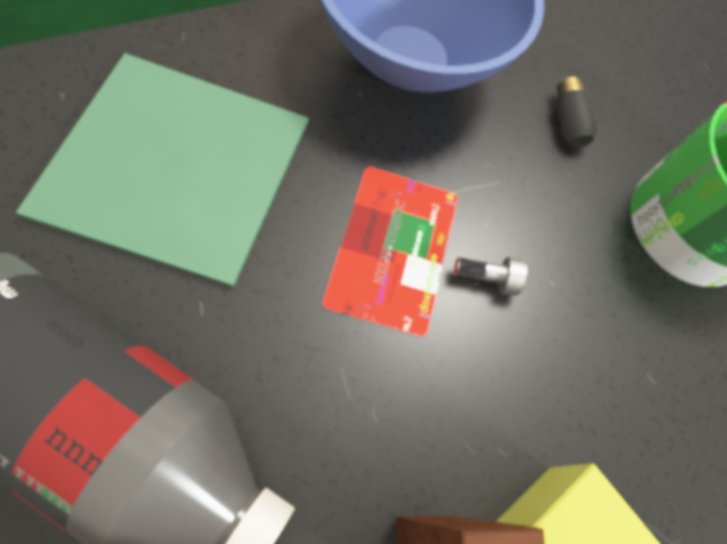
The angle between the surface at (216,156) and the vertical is 90°.
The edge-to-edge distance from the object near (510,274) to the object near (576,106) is 9 cm.
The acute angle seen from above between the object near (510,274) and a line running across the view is 9°.
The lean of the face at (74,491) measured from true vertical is 57°.
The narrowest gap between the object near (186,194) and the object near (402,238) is 4 cm.
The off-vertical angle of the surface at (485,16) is 35°.
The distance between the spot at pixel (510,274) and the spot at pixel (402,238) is 6 cm.
